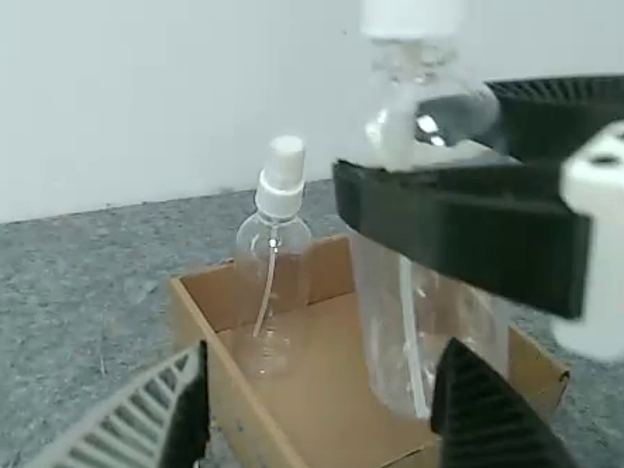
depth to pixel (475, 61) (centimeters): 58
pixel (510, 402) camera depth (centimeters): 10
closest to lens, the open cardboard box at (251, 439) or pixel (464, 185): pixel (464, 185)
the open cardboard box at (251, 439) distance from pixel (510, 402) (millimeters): 203
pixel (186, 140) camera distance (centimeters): 49
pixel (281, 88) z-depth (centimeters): 51
